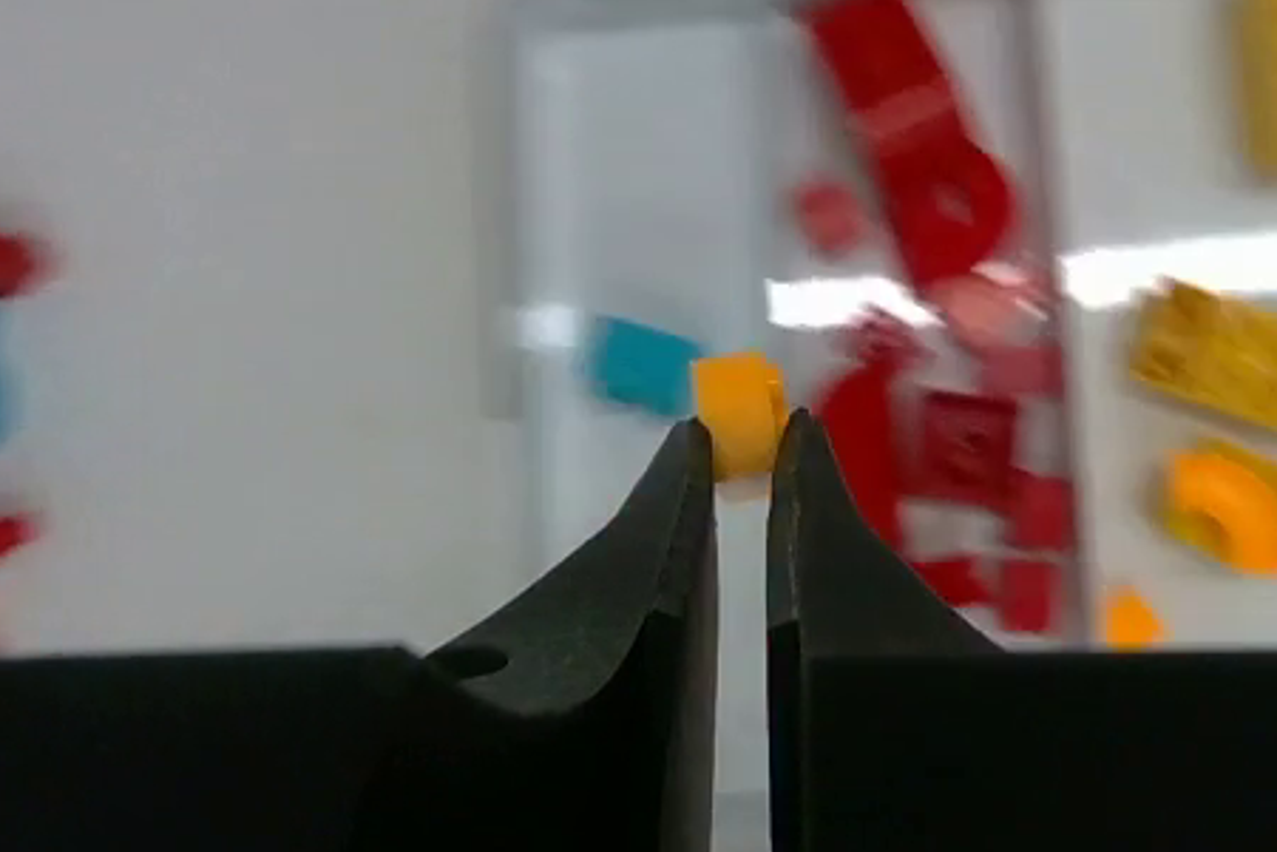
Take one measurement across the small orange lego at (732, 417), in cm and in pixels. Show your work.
Actual size ≈ 1.1 cm
Edge pixels: (703, 422), (787, 408)
Apparent size = √((787 − 703)² + (422 − 408)²) = 85 px
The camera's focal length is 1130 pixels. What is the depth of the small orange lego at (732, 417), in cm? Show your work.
Depth = focal length × actual size ÷ apparent size = 1130 × 1.1 ÷ 85 = 14.6 cm
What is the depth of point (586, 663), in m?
0.07
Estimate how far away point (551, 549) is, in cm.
35.0
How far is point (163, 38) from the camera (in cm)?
38.3
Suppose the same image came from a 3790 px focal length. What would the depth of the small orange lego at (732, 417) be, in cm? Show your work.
Depth = focal length × actual size ÷ apparent size = 3790 × 1.1 ÷ 85 = 49.0 cm
